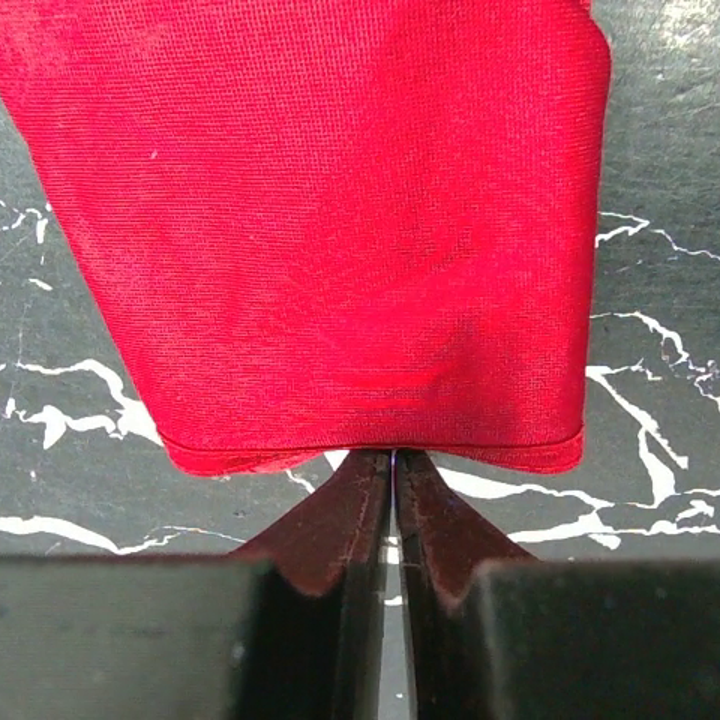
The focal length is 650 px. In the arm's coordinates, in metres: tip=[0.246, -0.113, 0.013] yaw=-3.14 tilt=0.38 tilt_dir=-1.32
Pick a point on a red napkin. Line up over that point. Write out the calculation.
Red napkin: pixel (317, 158)
Going straight down, the gripper lands at: (390, 440)
Offset right in the image ~ -0.010 m
Offset up in the image ~ 0.067 m
Image right, in the arm's axes = (cos(yaw), sin(yaw)) = (cos(-3.14), sin(-3.14)) = (-1.000, -0.002)
Image up, in the arm's axes = (-sin(yaw), cos(yaw)) = (0.002, -1.000)
Move = offset right * image right + offset up * image up = -0.010 * (-1.000, -0.002) + 0.067 * (0.002, -1.000) = (0.010, -0.067) m
Goal = tip + move = (0.246, -0.113) + (0.010, -0.067) = (0.256, -0.180) m
Length of the move = sqrt(0.010**2 + (-0.067)**2) = 0.068 m
Lined up before moving (within 0.02 m)? 0.068 >= 0.02, so no
